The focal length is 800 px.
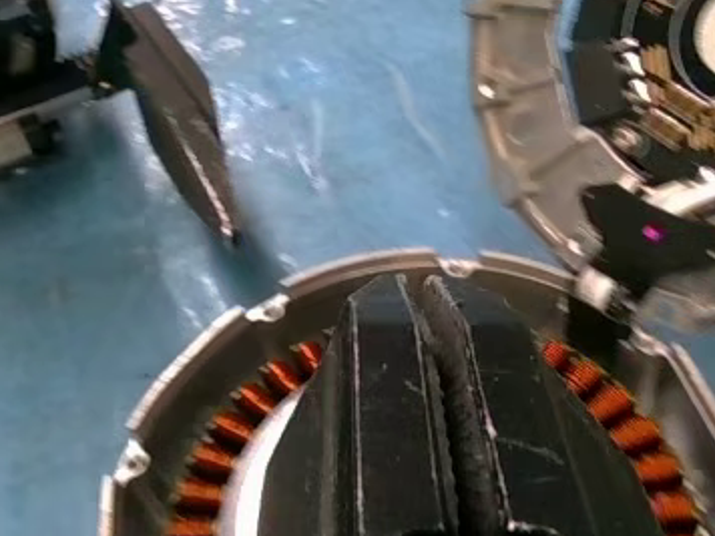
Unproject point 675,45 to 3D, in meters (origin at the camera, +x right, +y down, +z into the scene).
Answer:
(0.050, -0.035, 0.124)

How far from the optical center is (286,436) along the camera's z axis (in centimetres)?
7.5

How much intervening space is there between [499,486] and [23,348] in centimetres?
15.4

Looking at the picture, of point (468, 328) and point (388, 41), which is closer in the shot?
point (468, 328)

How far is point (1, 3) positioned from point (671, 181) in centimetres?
14.5

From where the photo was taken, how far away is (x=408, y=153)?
0.713 ft

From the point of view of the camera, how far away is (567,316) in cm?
13.8

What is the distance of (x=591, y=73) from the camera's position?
13.0 cm

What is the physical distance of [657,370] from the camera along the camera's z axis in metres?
0.128

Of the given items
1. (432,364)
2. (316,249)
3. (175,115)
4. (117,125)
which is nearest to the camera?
(432,364)

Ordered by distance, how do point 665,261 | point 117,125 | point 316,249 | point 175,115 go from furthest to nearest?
1. point 117,125
2. point 316,249
3. point 175,115
4. point 665,261

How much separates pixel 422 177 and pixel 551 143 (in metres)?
0.078

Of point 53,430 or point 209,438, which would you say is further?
point 53,430

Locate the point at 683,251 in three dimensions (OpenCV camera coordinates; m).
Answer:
(0.051, -0.003, 0.125)

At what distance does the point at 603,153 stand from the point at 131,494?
9.3 cm

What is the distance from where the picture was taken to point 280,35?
0.881ft

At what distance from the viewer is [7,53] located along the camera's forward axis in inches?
7.25

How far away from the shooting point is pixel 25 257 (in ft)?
0.685

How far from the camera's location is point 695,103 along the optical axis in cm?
12.5

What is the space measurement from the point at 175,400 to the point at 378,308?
0.058m

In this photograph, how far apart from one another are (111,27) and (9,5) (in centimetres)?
2.5

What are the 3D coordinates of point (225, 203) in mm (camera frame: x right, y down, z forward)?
(-26, -13, 160)

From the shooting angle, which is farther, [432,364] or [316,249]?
[316,249]
